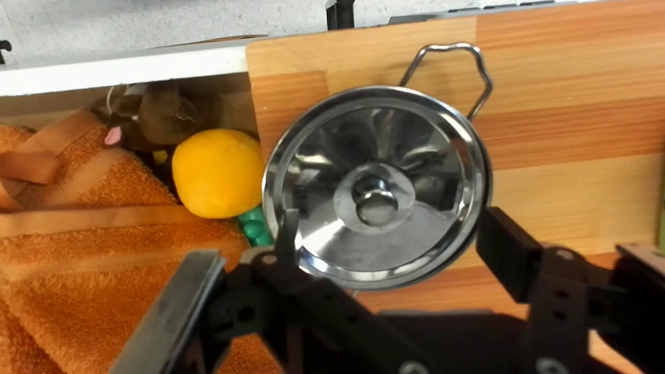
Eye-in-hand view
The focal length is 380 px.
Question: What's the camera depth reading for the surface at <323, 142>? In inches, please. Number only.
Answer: 6.5

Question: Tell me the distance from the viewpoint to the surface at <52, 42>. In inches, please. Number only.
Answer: 30.6

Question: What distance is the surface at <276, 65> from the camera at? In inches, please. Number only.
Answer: 7.2

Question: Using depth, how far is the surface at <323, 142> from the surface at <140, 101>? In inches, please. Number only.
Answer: 5.7

